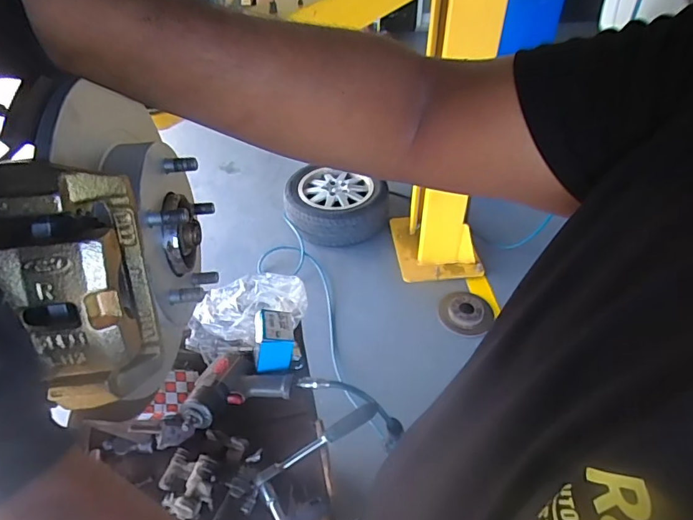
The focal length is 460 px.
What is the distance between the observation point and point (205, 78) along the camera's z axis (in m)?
0.27

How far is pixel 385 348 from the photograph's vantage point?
6.704ft

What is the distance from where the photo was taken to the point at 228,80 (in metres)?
0.28

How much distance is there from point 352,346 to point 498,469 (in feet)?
5.83

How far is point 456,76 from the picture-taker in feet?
1.08

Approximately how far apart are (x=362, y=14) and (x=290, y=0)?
0.20 meters

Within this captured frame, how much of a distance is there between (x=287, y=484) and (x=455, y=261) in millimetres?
1722

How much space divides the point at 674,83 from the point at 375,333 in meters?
1.90

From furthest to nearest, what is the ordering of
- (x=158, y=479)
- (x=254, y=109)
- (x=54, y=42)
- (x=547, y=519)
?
1. (x=158, y=479)
2. (x=254, y=109)
3. (x=54, y=42)
4. (x=547, y=519)

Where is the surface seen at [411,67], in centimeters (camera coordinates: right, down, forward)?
(4.6, -13.6, 32.3)

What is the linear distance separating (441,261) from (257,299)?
1.48 meters

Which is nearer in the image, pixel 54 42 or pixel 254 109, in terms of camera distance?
pixel 54 42

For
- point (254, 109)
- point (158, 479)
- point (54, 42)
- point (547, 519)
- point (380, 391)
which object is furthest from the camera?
point (380, 391)

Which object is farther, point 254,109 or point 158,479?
point 158,479

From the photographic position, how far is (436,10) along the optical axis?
1617mm

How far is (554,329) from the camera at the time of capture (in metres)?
0.25

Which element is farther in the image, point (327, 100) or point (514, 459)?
point (327, 100)

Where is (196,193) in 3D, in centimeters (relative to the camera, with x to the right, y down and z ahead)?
(-74.4, -32.9, 229.1)

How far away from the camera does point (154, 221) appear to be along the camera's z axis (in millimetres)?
334

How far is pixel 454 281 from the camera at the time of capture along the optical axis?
2.27 metres

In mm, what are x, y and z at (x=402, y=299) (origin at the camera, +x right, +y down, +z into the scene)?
(268, 187, 2195)

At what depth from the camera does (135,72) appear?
0.875 feet

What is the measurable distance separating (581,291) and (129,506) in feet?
0.86
